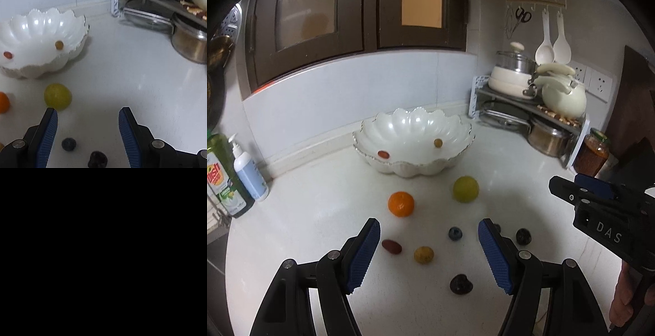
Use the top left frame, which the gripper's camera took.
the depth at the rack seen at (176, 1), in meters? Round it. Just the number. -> 0.38
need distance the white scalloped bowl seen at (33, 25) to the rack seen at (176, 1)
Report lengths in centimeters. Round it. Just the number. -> 42
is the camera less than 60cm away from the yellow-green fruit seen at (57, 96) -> yes
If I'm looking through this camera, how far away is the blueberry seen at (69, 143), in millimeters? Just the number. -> 245
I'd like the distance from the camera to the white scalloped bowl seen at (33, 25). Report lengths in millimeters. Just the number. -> 465
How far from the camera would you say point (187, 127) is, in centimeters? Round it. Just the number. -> 28
